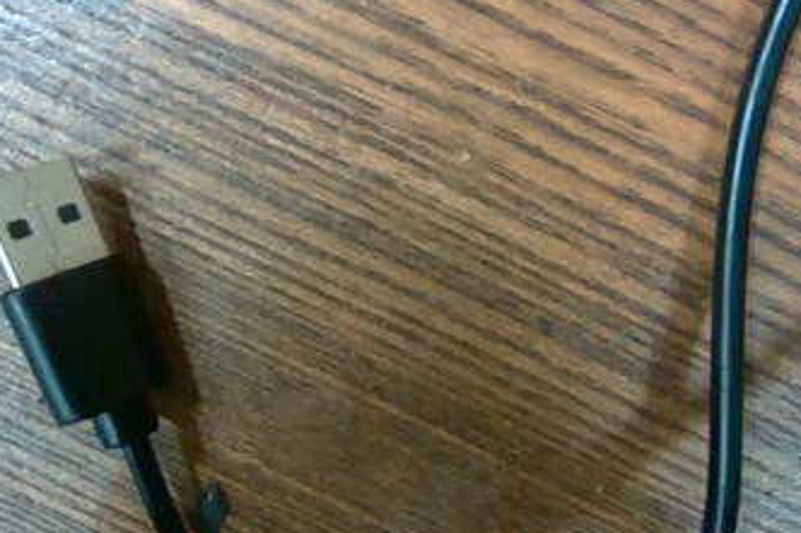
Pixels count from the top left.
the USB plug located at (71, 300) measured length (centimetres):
3
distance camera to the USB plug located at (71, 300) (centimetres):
9
